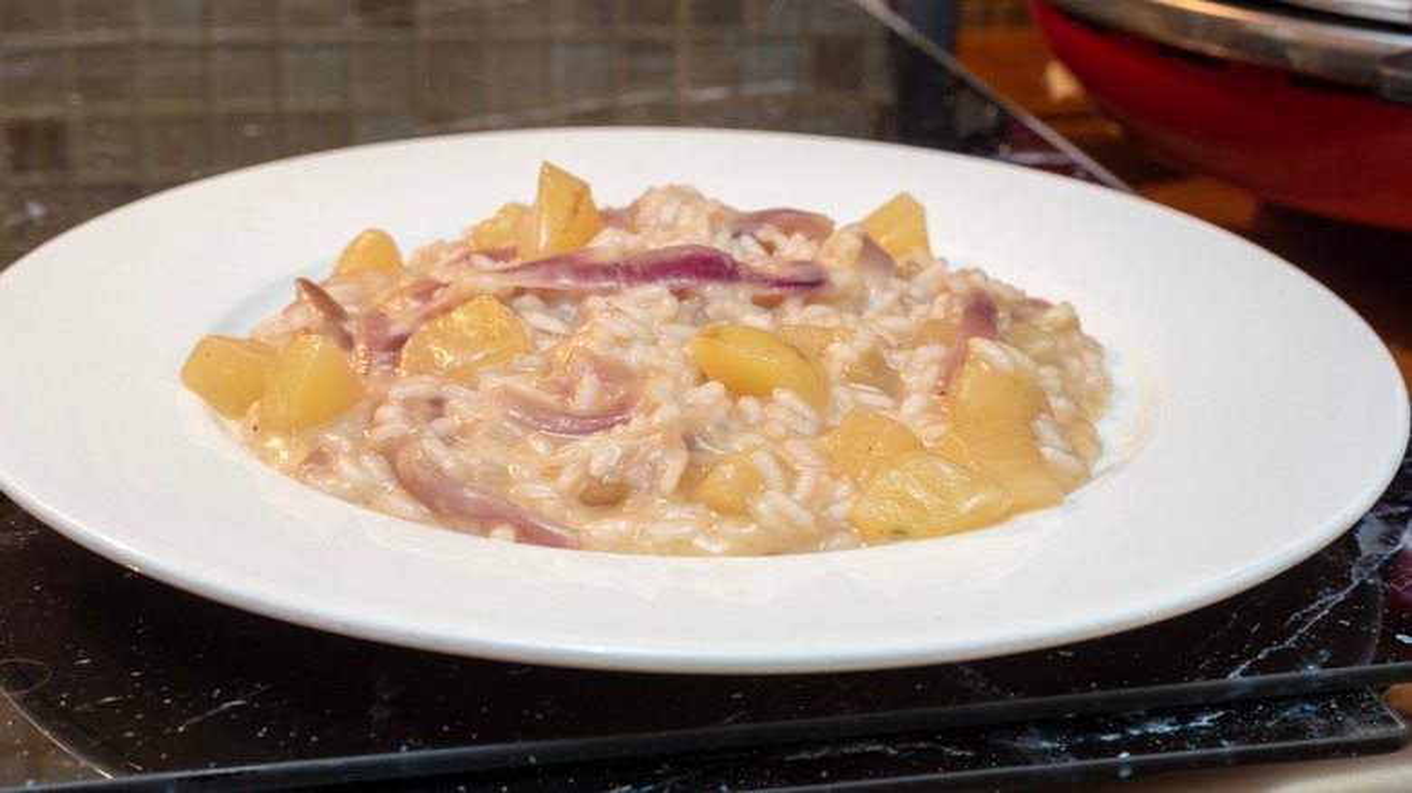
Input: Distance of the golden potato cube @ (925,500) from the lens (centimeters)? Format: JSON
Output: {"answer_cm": 44.9}
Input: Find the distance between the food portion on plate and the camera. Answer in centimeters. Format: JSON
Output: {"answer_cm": 49.0}
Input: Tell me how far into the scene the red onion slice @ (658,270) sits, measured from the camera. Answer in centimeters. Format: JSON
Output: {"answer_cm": 52.2}
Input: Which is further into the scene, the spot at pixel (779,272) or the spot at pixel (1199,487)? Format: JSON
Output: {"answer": "spot at pixel (779,272)"}
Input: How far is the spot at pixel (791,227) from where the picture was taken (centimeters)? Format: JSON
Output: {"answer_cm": 56.1}
